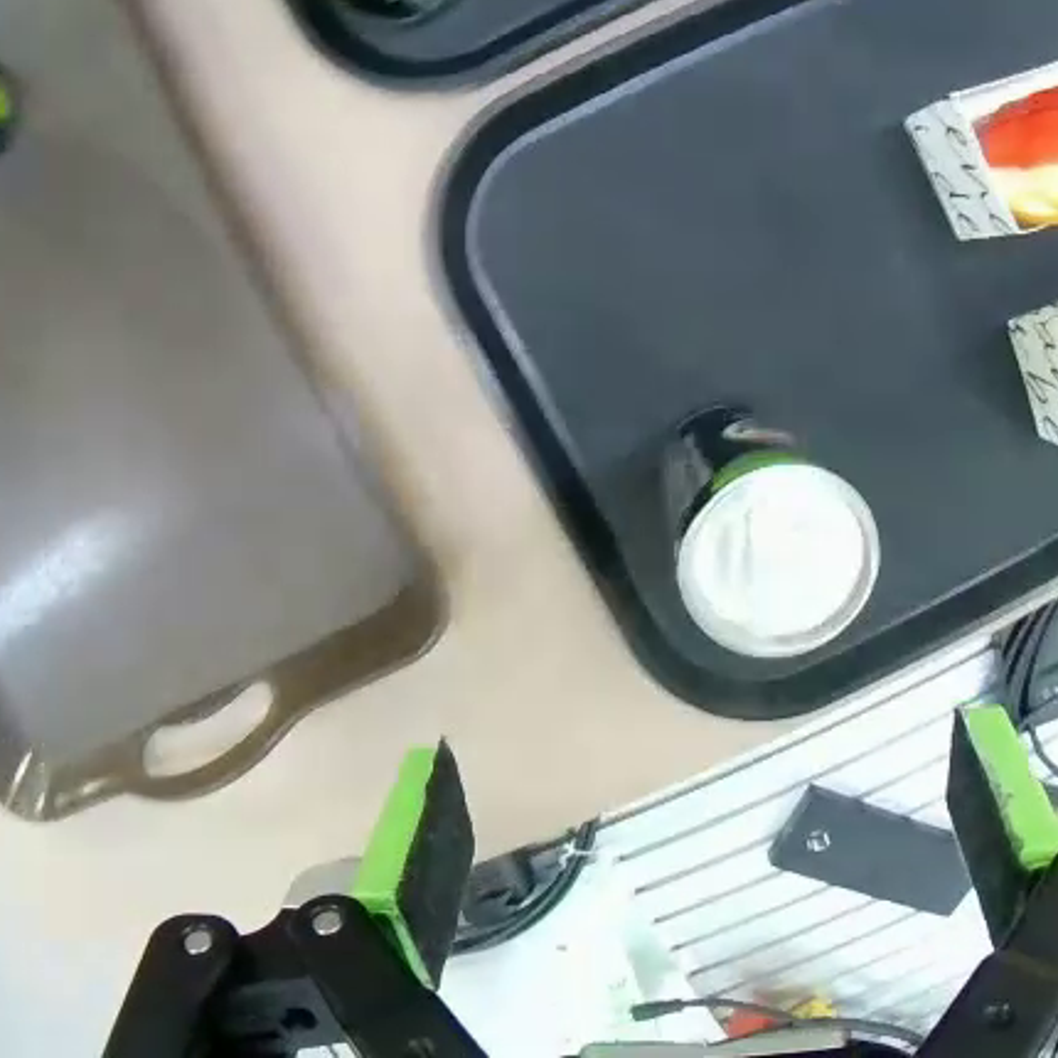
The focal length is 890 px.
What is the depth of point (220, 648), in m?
0.355
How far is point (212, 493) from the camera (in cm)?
33.6
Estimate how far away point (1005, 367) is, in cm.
33.9
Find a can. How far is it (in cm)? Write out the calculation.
Location: (773, 535)
Endpoints: (674, 541), (871, 515)
Size in the image = sqrt((871 - 674)^2 + (541 - 515)^2) = 199 px
Physical size ≈ 5.3 cm
Depth = focal length * physical size / size in the image = 890 * 5.3 / 199 = 23.7 cm
